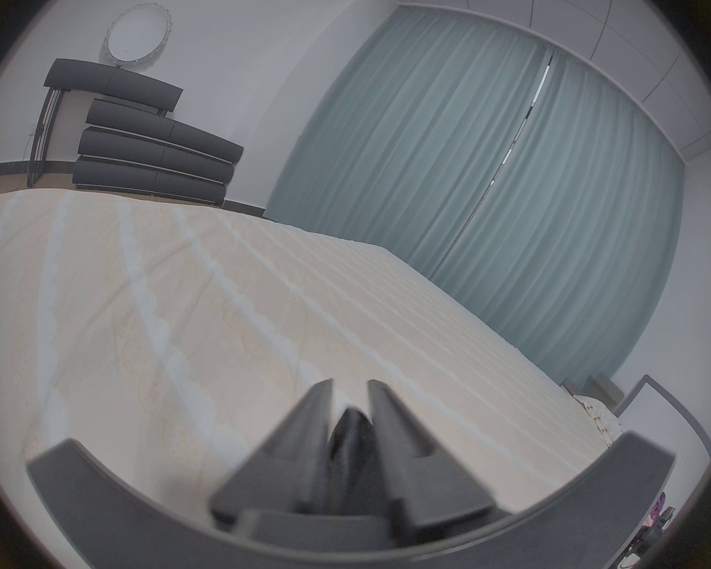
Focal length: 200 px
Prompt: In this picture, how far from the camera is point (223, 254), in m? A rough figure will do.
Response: Looks like 0.20 m.

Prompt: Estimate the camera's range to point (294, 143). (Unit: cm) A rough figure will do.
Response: I'd estimate 161 cm.

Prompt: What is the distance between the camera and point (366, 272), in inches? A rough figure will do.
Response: 19 in.

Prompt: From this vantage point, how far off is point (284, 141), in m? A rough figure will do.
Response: 1.53 m, roughly.

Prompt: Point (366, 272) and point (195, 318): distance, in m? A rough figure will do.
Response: Just about 0.38 m.

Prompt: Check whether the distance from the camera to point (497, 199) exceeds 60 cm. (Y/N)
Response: Y

